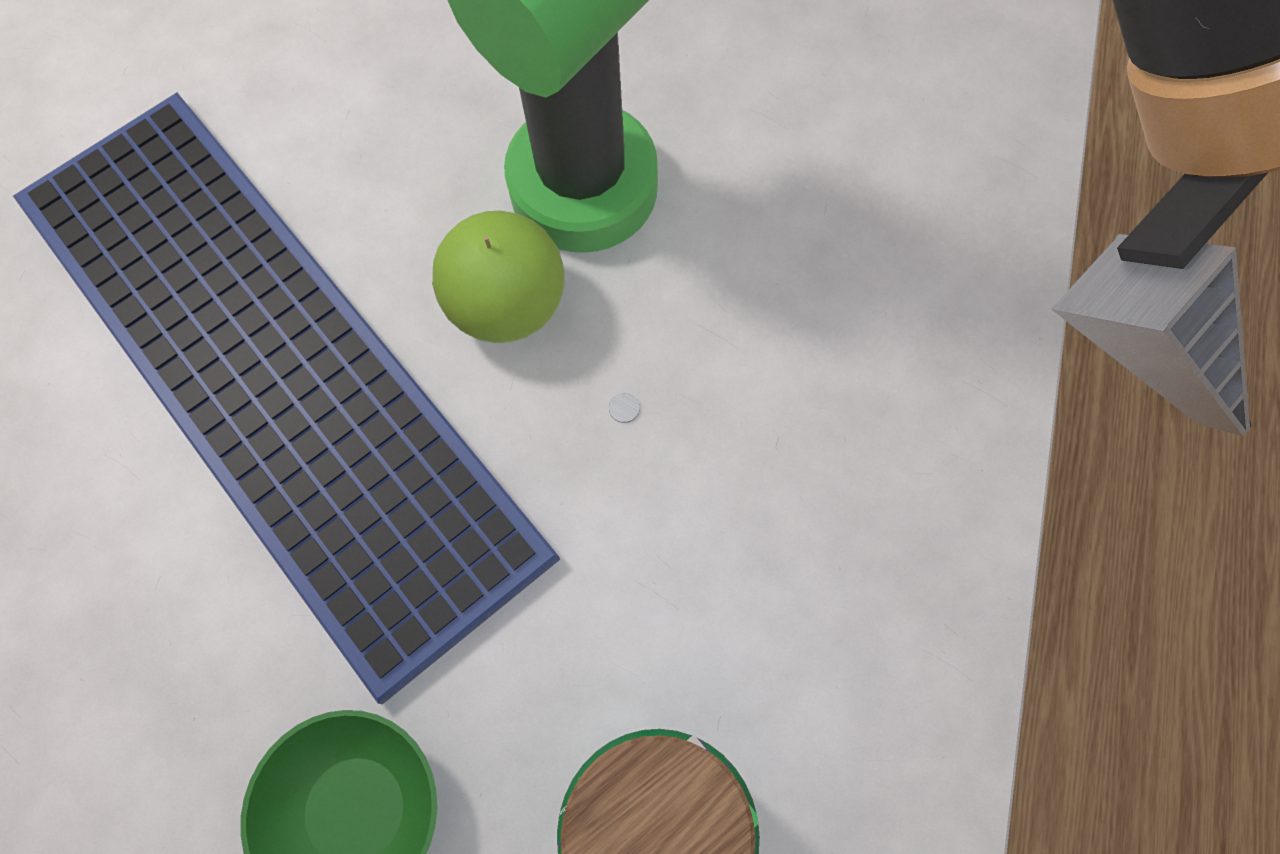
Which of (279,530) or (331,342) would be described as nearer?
(279,530)

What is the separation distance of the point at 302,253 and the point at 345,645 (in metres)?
0.259

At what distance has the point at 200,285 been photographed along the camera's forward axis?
0.633 meters

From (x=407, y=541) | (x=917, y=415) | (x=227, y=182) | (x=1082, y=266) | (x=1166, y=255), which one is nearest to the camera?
(x=1166, y=255)

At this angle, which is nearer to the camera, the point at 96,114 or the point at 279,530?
the point at 279,530

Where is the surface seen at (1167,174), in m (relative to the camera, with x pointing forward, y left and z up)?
(1.599, -0.862, 0.413)

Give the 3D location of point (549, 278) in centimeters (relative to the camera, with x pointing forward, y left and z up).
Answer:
(58.6, 5.4, 8.9)

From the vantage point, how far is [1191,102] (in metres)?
0.275

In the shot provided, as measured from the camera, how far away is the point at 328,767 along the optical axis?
0.546 m

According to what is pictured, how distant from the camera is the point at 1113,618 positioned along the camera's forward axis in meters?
1.365

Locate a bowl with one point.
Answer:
(341, 790)

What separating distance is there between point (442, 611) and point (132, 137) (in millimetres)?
401

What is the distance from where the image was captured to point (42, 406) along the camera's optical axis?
62.6 cm

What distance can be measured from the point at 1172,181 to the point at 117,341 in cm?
158.2

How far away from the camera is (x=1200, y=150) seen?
28.4 cm

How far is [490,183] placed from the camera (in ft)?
2.213

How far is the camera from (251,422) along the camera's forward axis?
60.1cm

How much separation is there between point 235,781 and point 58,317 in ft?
1.077
